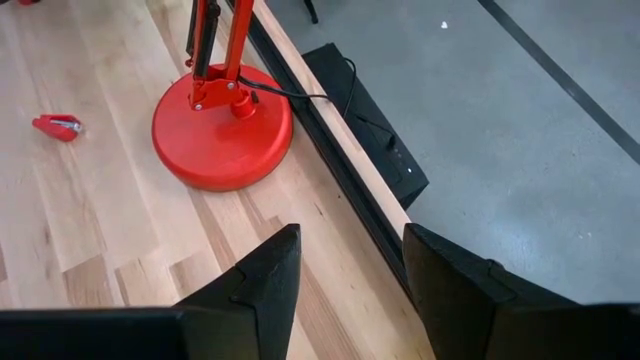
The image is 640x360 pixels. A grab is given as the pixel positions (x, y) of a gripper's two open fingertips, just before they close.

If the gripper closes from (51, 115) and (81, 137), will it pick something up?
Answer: Yes

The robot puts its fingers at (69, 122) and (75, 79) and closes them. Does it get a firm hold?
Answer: No

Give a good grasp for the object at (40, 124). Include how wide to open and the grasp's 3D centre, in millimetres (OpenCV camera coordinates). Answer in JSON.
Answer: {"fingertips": [[57, 149], [63, 112]], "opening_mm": 48, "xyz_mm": [-293, -55, 354]}

